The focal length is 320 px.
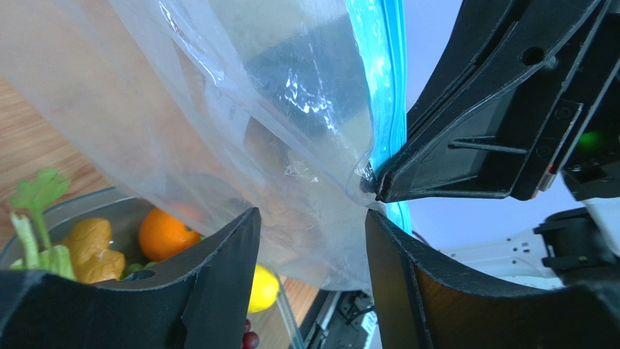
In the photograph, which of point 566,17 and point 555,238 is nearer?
point 566,17

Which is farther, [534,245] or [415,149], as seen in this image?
[534,245]

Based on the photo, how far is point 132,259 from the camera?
1.134 ft

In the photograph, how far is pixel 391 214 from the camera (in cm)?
12.9

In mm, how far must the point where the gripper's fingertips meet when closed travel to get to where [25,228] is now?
221

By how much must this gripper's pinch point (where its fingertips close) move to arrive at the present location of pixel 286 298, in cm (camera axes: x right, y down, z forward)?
(-3.9, 14.9, 28.5)

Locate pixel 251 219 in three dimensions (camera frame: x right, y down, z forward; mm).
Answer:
(-26, 17, 129)

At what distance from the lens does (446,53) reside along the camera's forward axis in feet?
0.466

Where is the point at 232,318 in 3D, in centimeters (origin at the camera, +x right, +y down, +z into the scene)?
(-2.6, 4.5, 10.1)

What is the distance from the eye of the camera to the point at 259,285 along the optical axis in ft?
1.186

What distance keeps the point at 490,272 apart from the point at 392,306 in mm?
463

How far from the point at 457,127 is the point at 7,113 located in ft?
1.382

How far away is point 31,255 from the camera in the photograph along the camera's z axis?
0.740 feet

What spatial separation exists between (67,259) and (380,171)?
0.858ft

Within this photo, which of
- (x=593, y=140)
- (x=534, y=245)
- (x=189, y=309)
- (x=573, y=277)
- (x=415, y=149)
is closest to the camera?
(x=189, y=309)

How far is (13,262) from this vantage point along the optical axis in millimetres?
221

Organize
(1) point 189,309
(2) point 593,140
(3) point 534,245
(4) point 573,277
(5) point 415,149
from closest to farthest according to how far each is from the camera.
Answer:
(1) point 189,309 → (5) point 415,149 → (2) point 593,140 → (4) point 573,277 → (3) point 534,245

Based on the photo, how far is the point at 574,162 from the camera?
22.5 cm

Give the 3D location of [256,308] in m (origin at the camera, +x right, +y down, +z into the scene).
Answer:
(-0.068, 0.154, 0.368)

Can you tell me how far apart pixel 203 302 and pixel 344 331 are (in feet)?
1.872

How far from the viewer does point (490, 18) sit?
0.137m

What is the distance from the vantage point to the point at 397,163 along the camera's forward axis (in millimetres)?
114

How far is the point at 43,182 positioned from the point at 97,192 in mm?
44

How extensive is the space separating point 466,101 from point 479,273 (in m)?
0.072

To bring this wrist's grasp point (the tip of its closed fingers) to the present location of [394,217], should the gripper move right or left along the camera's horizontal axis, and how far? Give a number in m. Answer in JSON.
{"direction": "right", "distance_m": 0.034}

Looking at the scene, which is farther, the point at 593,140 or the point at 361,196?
the point at 593,140

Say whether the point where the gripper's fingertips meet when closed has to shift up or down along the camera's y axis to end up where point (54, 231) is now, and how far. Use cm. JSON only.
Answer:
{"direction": "down", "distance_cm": 2.7}
